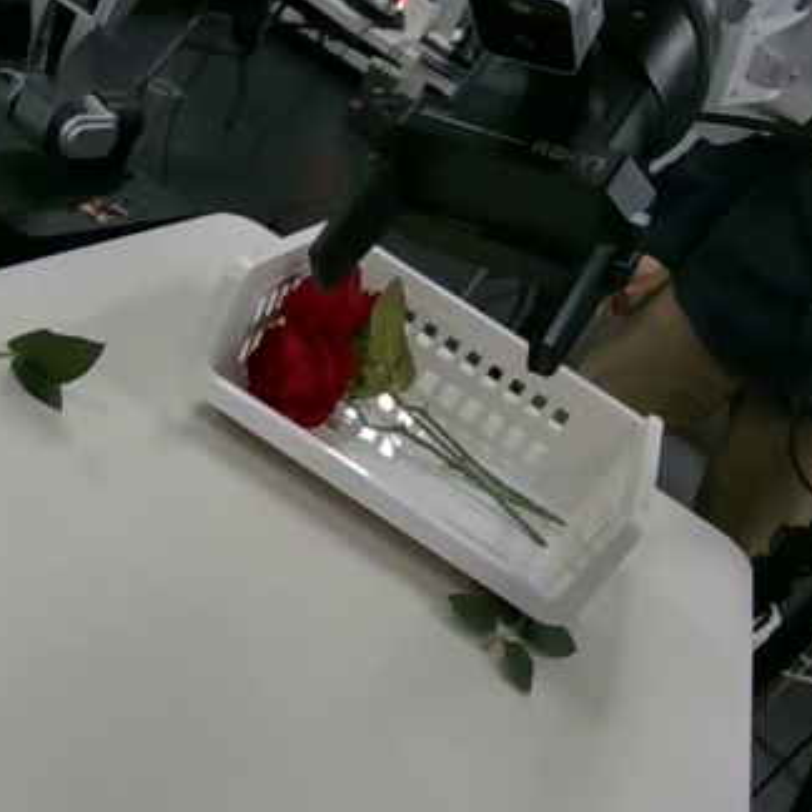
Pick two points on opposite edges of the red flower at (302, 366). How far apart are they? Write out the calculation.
True span ≈ 8.2 cm
Edges: (262, 342), (345, 393)
Span in the image = √((345 − 262)² + (393 − 342)²) = 97 px
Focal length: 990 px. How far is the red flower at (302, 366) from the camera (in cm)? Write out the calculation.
Depth = focal length × true span ÷ span in the image = 990 × 8.2 ÷ 97 = 83.7 cm
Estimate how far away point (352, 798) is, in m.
0.552
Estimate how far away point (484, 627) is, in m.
0.736
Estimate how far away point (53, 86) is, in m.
2.397
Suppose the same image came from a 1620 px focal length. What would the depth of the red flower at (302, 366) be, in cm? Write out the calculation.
Depth = focal length × true span ÷ span in the image = 1620 × 8.2 ÷ 97 = 136.9 cm
